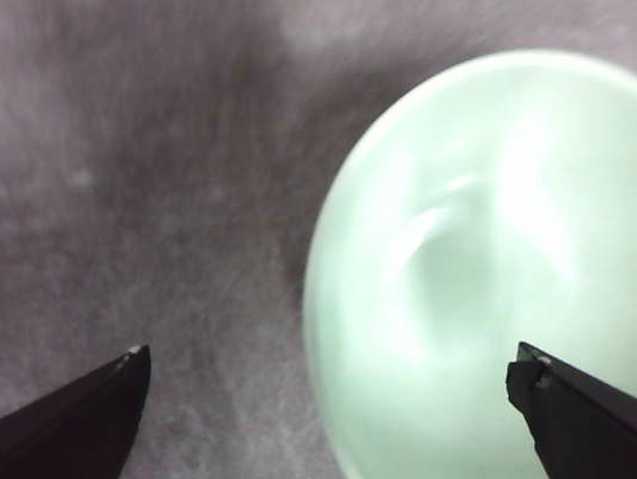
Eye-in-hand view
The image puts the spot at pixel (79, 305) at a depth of 0.17 metres.
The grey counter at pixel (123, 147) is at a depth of 0.18 metres.
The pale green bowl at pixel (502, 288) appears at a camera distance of 0.20 metres.
